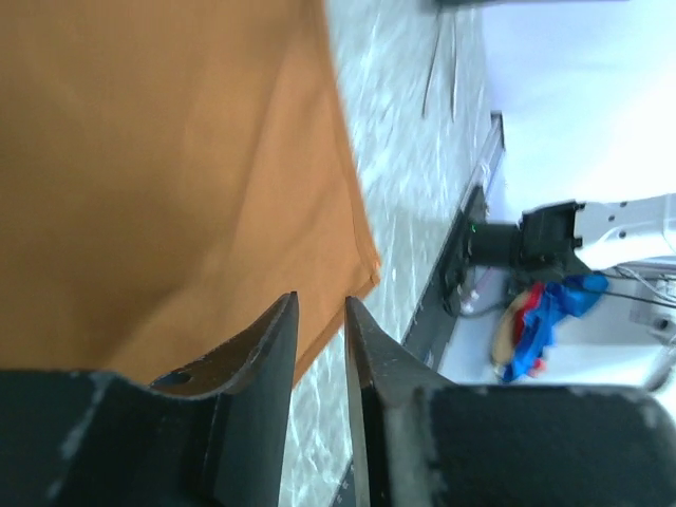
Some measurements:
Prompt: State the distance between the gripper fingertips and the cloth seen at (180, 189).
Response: 7.9 centimeters in a straight line.

